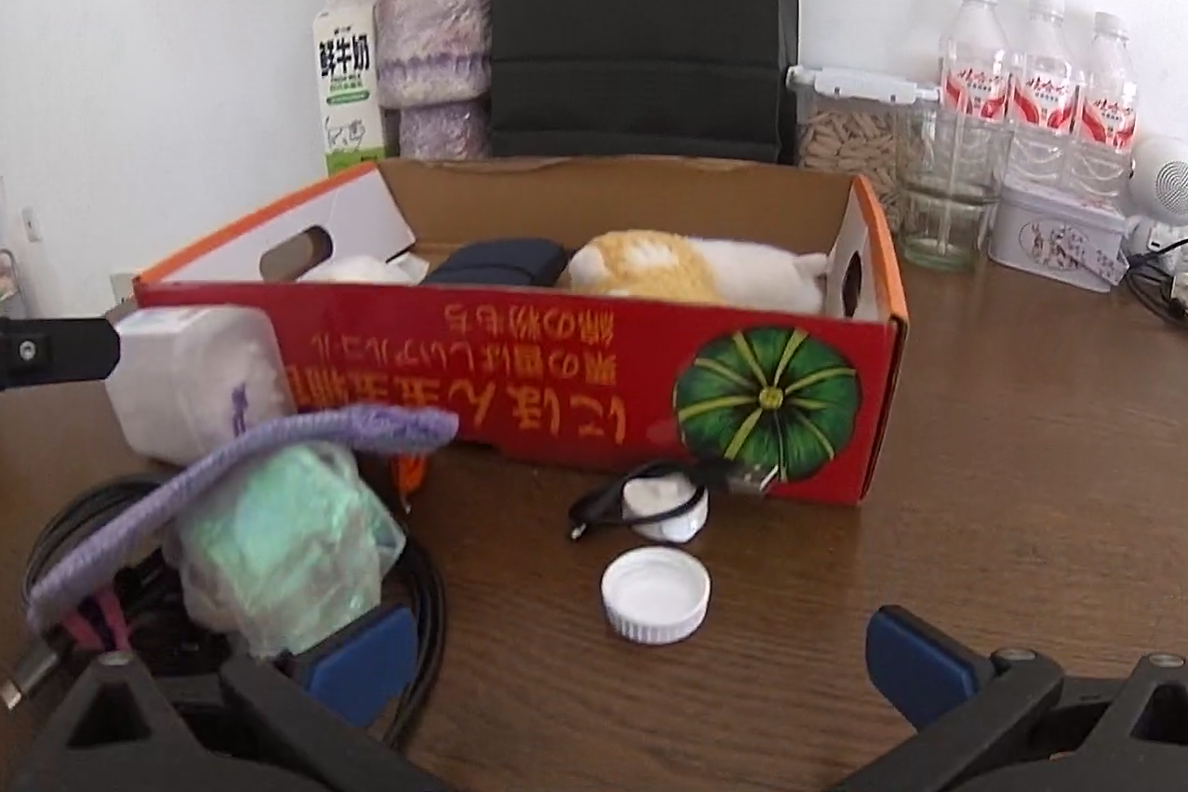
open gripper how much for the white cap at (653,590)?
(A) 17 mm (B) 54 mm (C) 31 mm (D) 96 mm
C

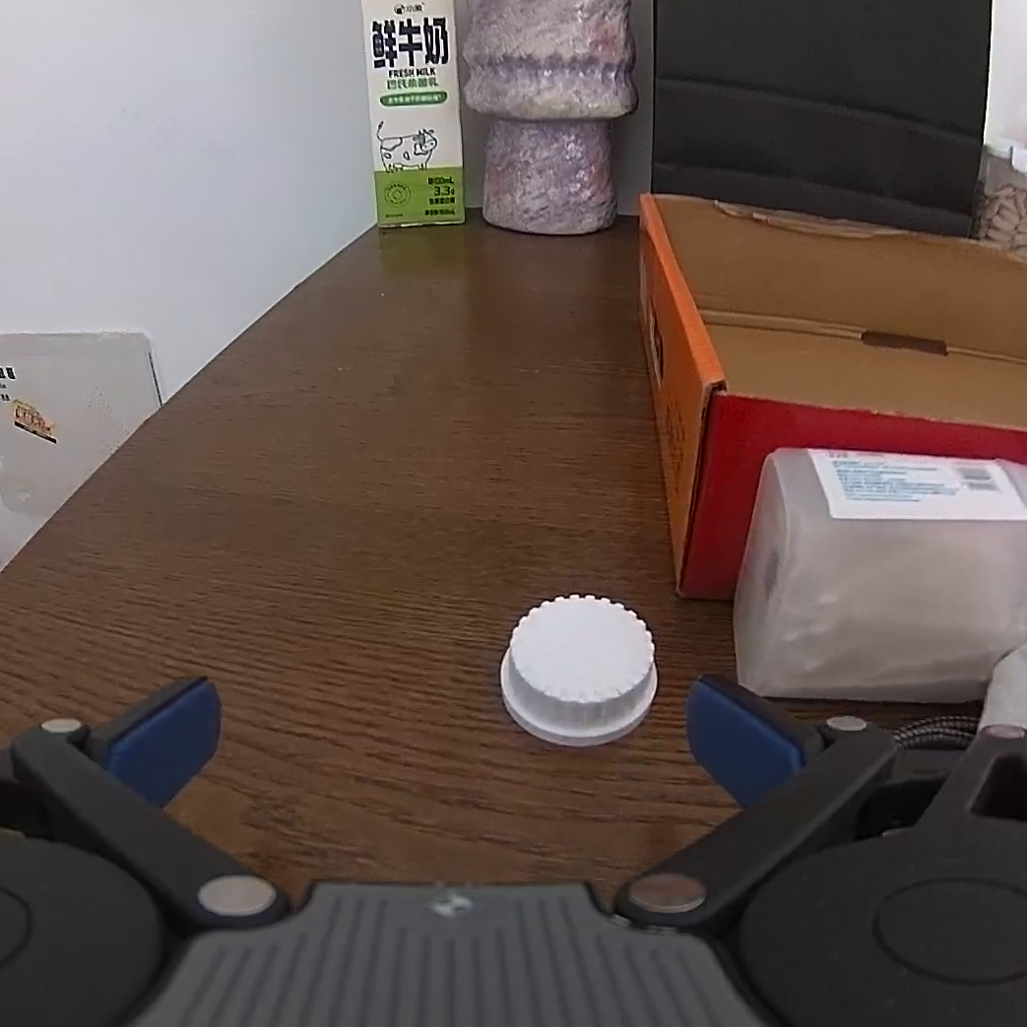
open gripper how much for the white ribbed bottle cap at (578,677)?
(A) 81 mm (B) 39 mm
B

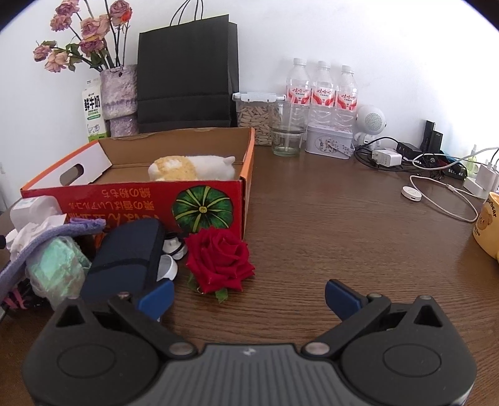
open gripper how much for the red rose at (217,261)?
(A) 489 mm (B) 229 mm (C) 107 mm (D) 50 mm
D

